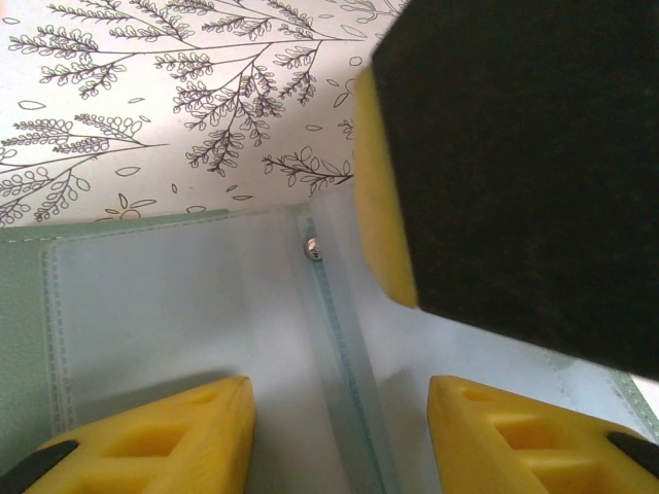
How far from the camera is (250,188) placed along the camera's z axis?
4.90 inches

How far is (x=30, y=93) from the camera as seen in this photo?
12.2 centimetres

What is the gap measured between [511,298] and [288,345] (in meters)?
0.07

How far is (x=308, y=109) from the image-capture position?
0.14 meters

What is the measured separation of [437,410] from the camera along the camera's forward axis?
0.09 m

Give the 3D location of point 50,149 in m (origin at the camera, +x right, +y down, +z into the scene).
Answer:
(-0.083, -0.029, 0.116)

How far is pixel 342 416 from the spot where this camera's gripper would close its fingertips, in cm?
1.3

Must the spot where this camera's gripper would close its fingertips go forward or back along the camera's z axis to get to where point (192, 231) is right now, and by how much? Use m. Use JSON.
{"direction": "forward", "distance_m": 0.021}

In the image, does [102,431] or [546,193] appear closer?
[546,193]

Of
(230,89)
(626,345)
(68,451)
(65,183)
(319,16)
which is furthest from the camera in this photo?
(319,16)

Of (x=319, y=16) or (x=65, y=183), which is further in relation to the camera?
(x=319, y=16)

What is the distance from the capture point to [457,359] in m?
0.11

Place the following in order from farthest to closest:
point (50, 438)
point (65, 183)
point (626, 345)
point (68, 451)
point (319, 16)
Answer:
1. point (319, 16)
2. point (65, 183)
3. point (50, 438)
4. point (68, 451)
5. point (626, 345)

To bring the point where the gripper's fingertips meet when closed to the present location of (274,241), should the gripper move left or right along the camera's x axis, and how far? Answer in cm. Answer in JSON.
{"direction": "left", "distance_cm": 1.9}

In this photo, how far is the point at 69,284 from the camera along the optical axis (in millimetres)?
102

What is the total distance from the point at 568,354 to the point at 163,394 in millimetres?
90

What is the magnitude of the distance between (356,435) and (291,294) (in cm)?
4.1

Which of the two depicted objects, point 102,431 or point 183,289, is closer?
point 102,431

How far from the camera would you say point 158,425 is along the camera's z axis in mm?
71

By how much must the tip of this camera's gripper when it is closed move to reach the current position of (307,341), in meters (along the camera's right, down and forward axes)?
(-0.009, -0.009, 0.015)

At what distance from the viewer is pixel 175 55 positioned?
0.460 ft

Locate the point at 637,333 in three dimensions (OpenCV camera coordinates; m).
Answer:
(0.026, 0.007, 0.034)

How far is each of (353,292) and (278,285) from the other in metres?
0.02

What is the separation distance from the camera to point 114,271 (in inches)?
4.17

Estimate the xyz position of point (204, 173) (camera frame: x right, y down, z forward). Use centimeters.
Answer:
(-4.0, -2.3, 12.3)

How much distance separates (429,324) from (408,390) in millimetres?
20

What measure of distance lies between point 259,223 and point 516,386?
0.284 ft
